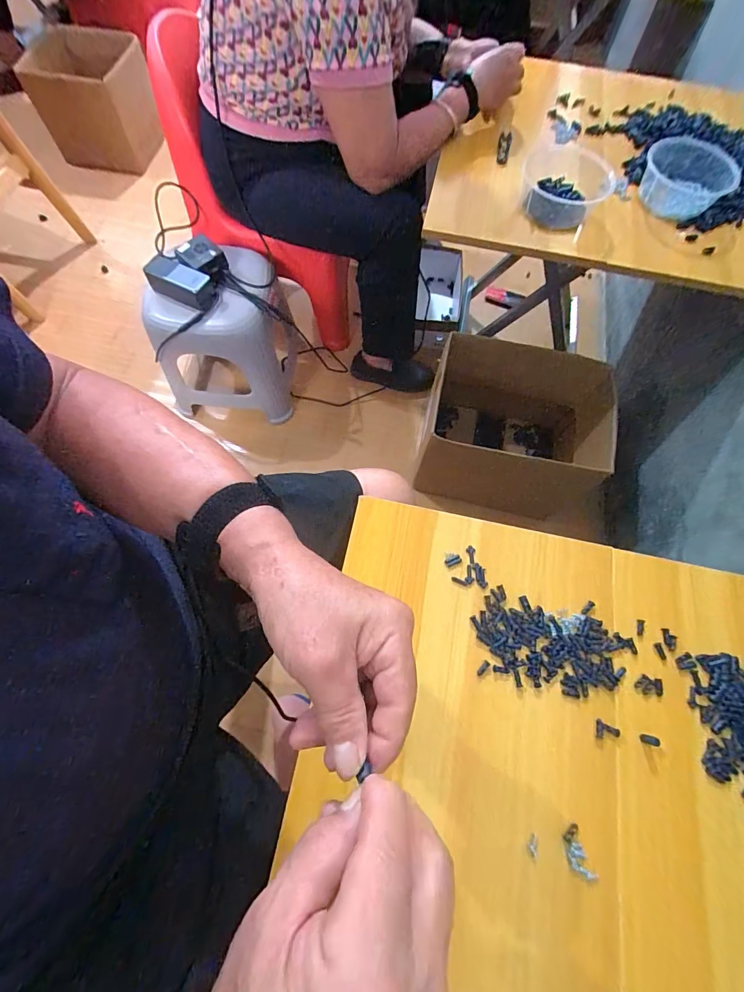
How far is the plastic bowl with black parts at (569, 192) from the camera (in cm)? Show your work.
Edges: (522, 187), (615, 187)
True size ≈ 15.8 cm
Size in pixels = 615 - 522 = 93 px
Focal length ≈ 400 px
Distance = focal length · true size / size in pixels = 400 · 15.8 / 93 = 68.0 cm
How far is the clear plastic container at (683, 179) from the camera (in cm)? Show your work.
Edges: (640, 181), (740, 181)
True size ≈ 17.3 cm
Size in pixels = 740 - 640 = 100 px
Distance = focal length · true size / size in pixels = 400 · 17.3 / 100 = 69.2 cm
